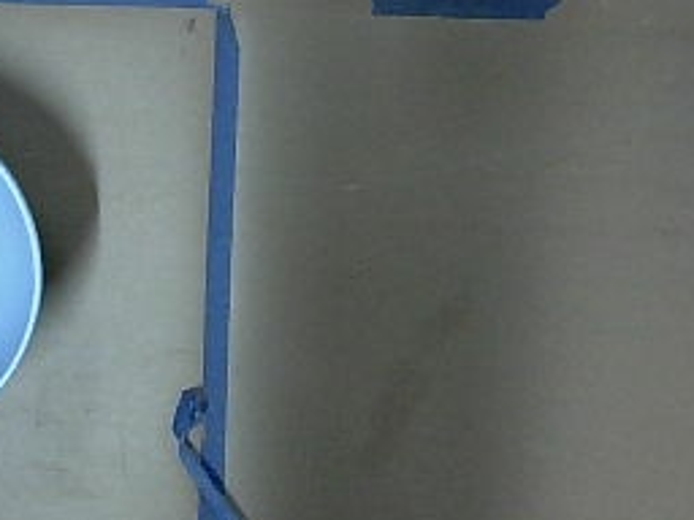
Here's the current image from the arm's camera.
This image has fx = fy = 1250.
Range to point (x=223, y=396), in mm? Its depth is about 523 millimeters.
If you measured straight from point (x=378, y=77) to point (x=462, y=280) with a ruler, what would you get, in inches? Looks like 3.5 inches.
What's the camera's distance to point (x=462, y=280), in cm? Its depth is about 51.7 centimeters.
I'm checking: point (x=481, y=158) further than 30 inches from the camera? No
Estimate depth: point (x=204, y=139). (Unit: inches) Roughly 19.5 inches from the viewpoint.
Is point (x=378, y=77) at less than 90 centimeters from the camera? Yes
